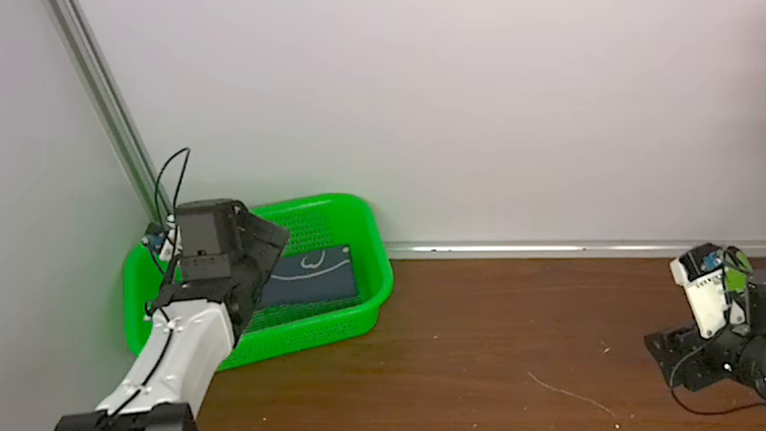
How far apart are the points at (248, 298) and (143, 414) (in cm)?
24.8
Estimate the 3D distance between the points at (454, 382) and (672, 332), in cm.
40.2
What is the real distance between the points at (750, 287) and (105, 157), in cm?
91.4
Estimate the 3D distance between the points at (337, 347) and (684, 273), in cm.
54.9
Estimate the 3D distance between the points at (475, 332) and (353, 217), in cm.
28.1
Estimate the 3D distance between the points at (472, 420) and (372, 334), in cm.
21.0
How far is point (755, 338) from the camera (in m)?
0.687
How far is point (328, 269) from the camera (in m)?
1.141
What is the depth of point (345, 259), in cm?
116.0
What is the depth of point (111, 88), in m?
1.015
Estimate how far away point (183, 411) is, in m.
0.529
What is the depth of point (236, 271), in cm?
81.3
